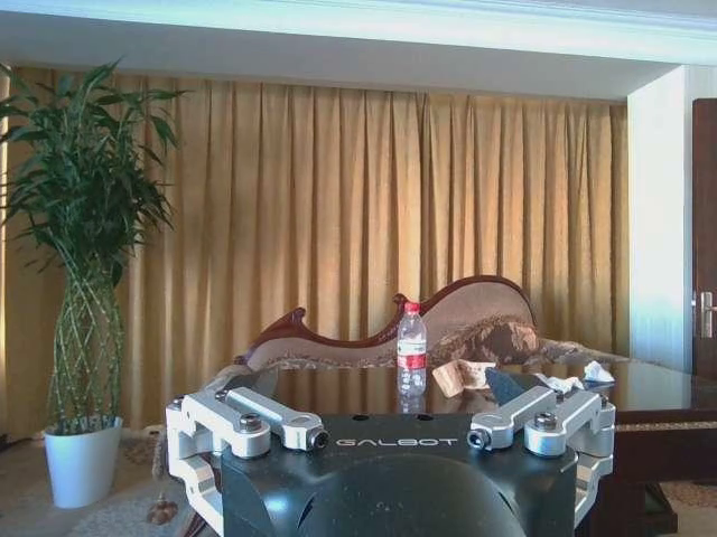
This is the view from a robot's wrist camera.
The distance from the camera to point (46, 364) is 2728 mm.
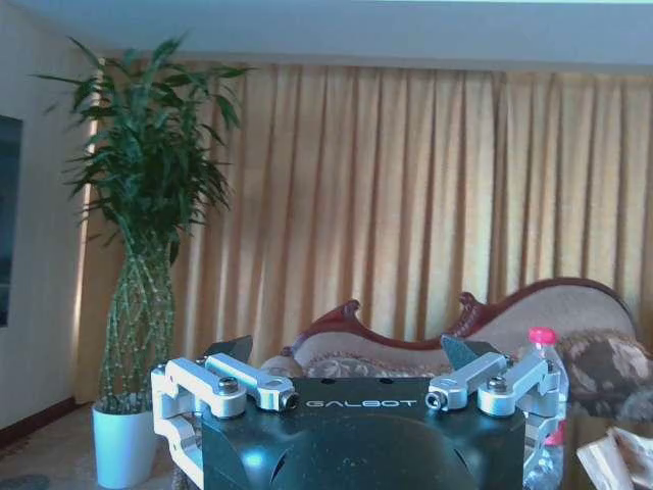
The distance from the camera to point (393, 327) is 2520 mm.
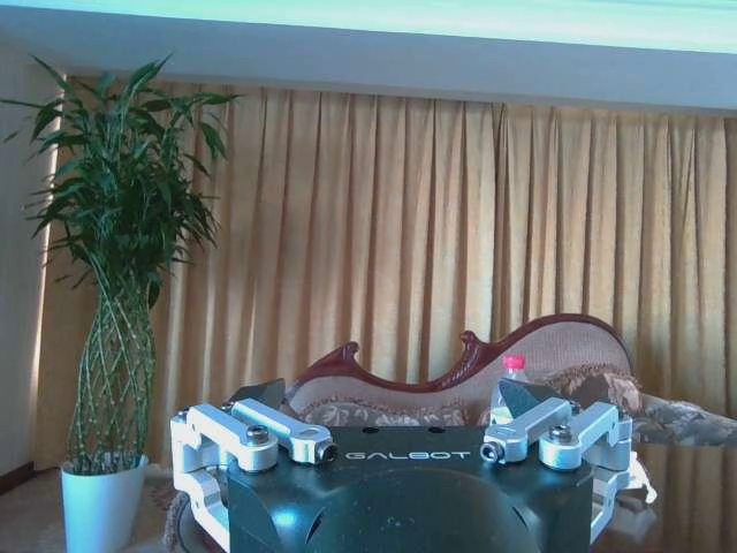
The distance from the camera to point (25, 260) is 2466 mm.
